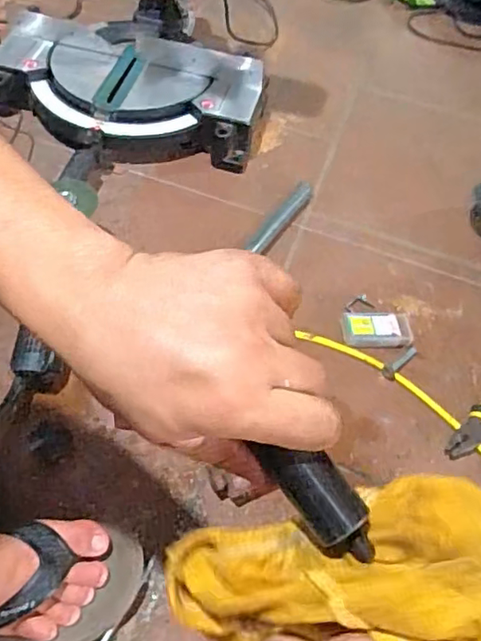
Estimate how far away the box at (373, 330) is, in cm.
79.9
